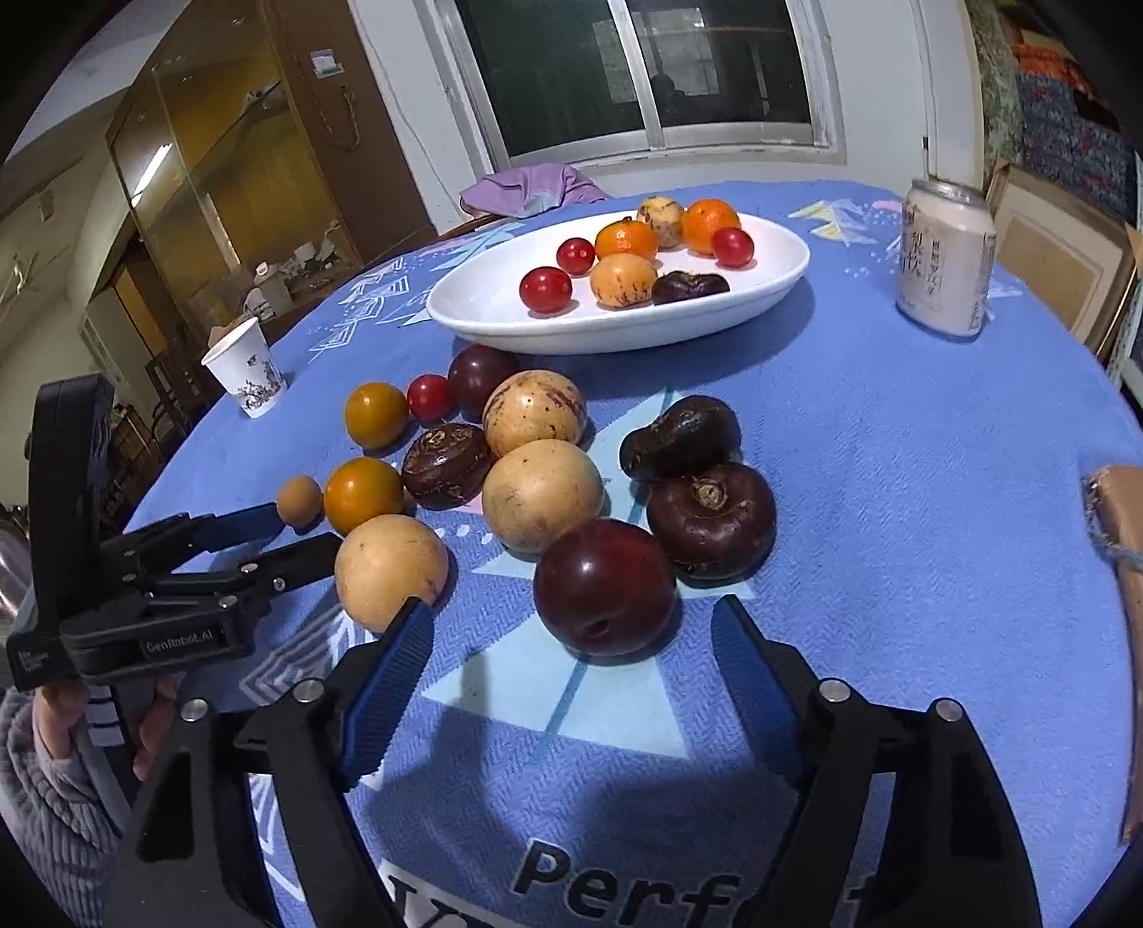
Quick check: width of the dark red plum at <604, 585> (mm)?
~38 millimetres
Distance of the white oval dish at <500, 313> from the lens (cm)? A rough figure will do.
~30 centimetres
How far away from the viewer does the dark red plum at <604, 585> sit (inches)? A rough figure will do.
~4 inches
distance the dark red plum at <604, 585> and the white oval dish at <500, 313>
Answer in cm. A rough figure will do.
~25 centimetres
